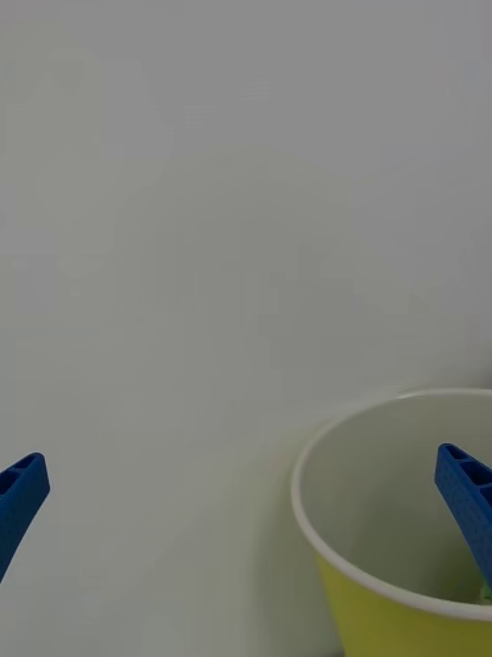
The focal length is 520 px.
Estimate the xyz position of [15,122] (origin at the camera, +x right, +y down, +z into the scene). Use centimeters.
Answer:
(-12.6, -11.3, 27.9)

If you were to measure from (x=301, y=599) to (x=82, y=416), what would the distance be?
0.25 metres

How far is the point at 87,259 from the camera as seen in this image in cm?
31.1

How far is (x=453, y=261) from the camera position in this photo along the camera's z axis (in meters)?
0.40

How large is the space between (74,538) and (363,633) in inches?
7.78

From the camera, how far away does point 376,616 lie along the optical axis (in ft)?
0.87

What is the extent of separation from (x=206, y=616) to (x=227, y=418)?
0.558 ft

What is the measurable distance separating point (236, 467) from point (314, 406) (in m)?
0.07

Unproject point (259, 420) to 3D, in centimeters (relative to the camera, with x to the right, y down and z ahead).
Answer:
(1.0, 6.6, 37.8)

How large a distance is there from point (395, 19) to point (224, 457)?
1.056 feet

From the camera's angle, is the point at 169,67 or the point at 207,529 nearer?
the point at 169,67

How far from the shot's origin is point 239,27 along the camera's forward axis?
12.04 inches

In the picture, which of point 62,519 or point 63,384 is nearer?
point 63,384

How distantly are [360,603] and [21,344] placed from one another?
0.785 ft

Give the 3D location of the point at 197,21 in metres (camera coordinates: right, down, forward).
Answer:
(-0.029, -0.180, 0.298)

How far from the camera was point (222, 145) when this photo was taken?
0.32m

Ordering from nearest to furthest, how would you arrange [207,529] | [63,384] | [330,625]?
1. [63,384]
2. [207,529]
3. [330,625]

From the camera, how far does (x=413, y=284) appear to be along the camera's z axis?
1.280ft

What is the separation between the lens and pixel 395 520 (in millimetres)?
421

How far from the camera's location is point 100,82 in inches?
11.37

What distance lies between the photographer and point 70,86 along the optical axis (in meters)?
0.28

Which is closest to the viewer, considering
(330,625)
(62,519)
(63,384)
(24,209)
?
(24,209)
